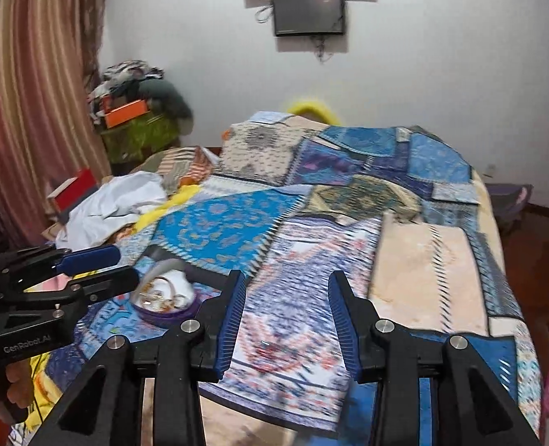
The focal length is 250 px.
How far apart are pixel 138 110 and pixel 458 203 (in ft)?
5.560

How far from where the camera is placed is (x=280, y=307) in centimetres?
26.1

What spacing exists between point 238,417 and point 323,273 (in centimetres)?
18.4

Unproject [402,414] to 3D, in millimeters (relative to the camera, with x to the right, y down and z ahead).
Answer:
(30, 46, 42)

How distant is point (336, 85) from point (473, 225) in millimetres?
1166

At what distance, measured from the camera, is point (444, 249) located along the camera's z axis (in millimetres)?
329

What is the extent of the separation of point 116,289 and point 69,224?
90.2cm

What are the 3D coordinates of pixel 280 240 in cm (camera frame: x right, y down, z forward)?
(0.9, 2.8, 39.7)

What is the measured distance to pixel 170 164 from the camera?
1.131 meters

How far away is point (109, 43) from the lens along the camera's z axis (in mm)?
1452

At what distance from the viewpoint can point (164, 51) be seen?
142.9cm

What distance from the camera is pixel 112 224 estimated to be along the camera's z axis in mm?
721

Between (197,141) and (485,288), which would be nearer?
(485,288)

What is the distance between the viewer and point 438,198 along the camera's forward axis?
519 mm

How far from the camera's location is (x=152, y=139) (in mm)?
1526

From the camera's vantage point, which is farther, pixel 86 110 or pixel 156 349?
pixel 86 110

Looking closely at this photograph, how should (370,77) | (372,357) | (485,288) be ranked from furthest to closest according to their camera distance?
(370,77) → (485,288) → (372,357)

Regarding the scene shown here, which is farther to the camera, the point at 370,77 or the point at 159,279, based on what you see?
the point at 370,77

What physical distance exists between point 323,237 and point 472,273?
23.9cm

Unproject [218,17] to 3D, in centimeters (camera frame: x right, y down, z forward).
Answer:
(-37.2, -130.0, 118.9)

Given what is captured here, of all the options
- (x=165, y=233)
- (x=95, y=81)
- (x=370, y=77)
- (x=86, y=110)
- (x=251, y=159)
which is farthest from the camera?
(x=95, y=81)

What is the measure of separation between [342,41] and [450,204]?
1.139 m

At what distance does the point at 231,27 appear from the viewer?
1219 mm
